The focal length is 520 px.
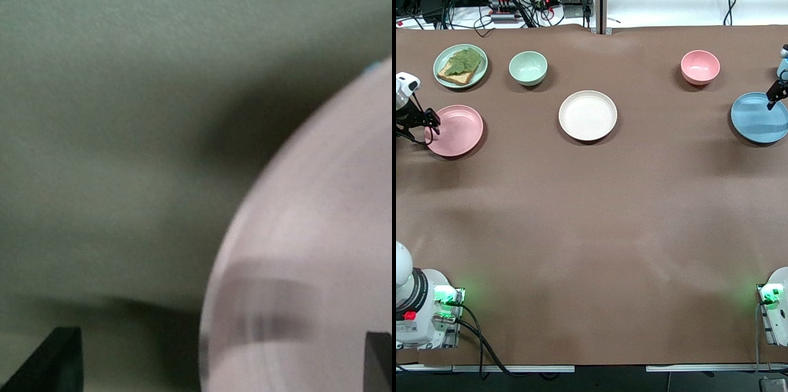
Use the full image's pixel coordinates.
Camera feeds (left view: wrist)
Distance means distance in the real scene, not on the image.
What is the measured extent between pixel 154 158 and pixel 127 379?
0.255 feet

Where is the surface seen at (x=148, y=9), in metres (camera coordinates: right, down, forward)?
(-0.013, -0.052, 0.146)

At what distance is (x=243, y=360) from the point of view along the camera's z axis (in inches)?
6.61

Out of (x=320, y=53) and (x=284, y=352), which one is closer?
(x=320, y=53)

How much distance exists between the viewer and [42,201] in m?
0.17

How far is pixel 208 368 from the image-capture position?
16.3 cm

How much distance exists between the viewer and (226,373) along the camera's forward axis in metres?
0.17

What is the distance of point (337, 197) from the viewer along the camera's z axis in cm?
15.4

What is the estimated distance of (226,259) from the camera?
15.2 cm

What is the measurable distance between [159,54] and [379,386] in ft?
0.35

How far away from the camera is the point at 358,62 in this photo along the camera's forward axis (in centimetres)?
14.5

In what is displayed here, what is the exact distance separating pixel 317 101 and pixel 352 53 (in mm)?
17

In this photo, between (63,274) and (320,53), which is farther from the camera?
(63,274)

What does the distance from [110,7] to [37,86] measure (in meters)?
0.03

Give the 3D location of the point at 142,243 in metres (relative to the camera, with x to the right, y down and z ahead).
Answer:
(-0.016, 0.015, 0.167)

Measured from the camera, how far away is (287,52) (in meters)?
0.15

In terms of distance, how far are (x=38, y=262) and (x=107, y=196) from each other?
0.03 meters

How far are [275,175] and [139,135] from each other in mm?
42

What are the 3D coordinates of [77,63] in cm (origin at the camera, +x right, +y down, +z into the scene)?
(-3.4, -3.8, 15.2)

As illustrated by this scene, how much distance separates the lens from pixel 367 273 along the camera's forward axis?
163mm

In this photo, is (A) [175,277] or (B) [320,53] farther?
(A) [175,277]
